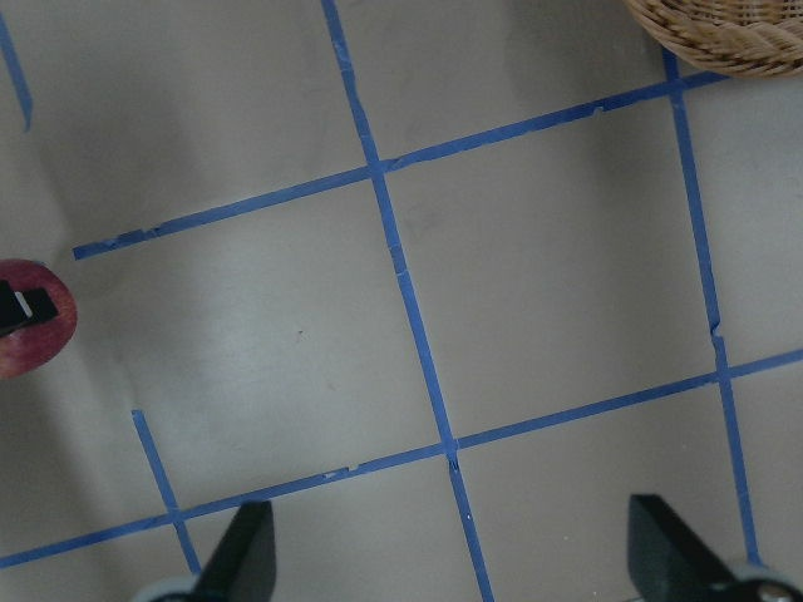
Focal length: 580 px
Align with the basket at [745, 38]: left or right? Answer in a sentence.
To center on the basket at [745, 38], the arm must translate right.
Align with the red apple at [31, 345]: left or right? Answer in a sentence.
To center on the red apple at [31, 345], the arm must translate left.
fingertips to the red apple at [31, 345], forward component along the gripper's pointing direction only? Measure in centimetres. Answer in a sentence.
Along where the gripper points, the separation between its tips and the red apple at [31, 345] is 24.0 cm.
